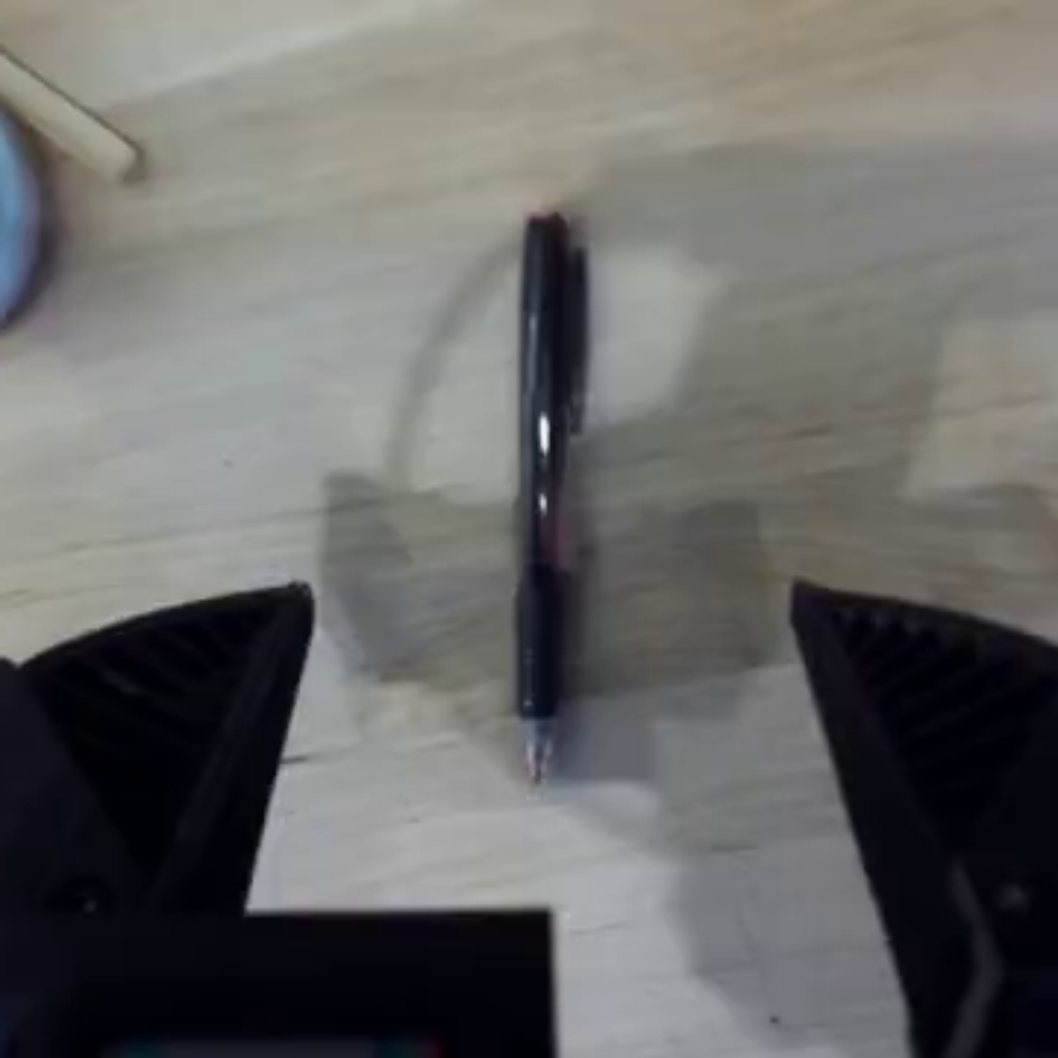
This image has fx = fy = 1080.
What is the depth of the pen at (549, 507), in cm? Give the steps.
True size ≈ 14.4 cm
Opposite edges: (545, 777), (555, 216)
Apparent size = √((555 − 545)² + (777 − 216)²) = 561 px
Depth = focal length × true size ÷ apparent size = 1080 × 14.4 ÷ 561 = 27.7 cm
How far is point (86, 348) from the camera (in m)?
0.29
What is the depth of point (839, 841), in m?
0.28
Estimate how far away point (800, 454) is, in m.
0.27
